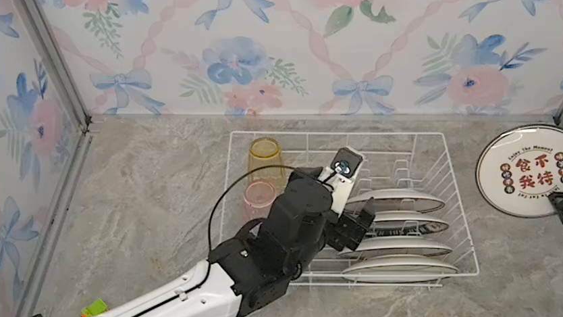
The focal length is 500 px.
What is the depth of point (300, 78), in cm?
118.2
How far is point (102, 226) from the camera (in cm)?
104.0
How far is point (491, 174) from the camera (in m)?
0.970
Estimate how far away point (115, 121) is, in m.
1.226
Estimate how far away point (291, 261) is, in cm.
60.8
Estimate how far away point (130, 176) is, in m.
1.124
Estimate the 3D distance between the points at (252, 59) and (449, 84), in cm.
46.9
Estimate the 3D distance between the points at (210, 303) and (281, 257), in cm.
9.8
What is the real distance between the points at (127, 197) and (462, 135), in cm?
78.1
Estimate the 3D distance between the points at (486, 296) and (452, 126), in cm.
44.3
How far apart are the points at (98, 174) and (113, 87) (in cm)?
21.8
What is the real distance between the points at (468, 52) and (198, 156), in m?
0.652
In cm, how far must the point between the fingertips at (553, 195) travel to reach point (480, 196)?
12.0
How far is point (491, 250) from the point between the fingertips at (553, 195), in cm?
17.3
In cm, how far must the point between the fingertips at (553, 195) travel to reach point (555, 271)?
17.7
